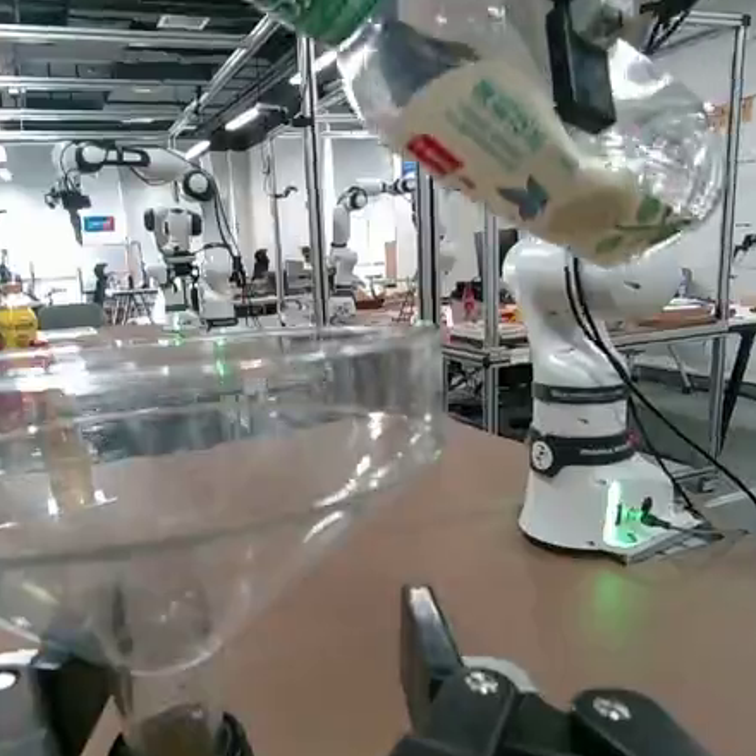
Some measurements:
[INFO] offset from gripper axis to the funnel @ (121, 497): 1.6 centimeters left and 4.3 centimeters up.
[INFO] the bottle @ (442, 47) left or right of hand: Right.
[INFO] the bottle @ (442, 47) vertical alignment error from the gripper axis, hand camera: 18.5 centimeters up.
[INFO] fingers to the bottle @ (442, 47) forward along the tool axis: 16.6 centimeters.
